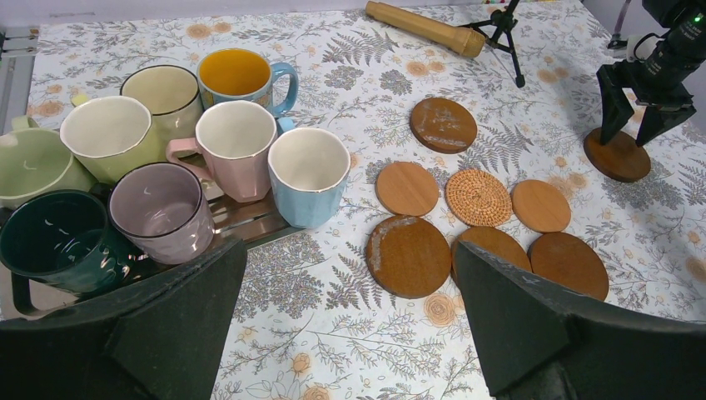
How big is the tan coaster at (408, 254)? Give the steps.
Physical size: about 10.8 cm
Opposite edges: (377, 225), (439, 287)
Size in the image = sqrt((439 - 377)^2 + (287 - 225)^2) = 88 px
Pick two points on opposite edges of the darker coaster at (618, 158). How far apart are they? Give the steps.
Physical size: about 10.7 cm
Opposite edges: (591, 131), (641, 178)
Size in the image = sqrt((641 - 591)^2 + (178 - 131)^2) = 69 px
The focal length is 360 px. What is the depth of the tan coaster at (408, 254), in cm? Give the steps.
Depth = focal length * physical size / size in the image = 360 * 10.8 / 88 = 44.2 cm
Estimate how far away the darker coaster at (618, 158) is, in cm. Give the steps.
Depth = focal length * physical size / size in the image = 360 * 10.7 / 69 = 55.8 cm
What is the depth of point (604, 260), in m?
0.500
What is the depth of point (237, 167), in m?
0.379
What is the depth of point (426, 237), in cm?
46.6
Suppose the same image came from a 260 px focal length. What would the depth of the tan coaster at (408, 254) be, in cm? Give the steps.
Depth = focal length * physical size / size in the image = 260 * 10.8 / 88 = 31.9 cm
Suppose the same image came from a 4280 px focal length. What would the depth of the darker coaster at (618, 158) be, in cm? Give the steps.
Depth = focal length * physical size / size in the image = 4280 * 10.7 / 69 = 663.7 cm
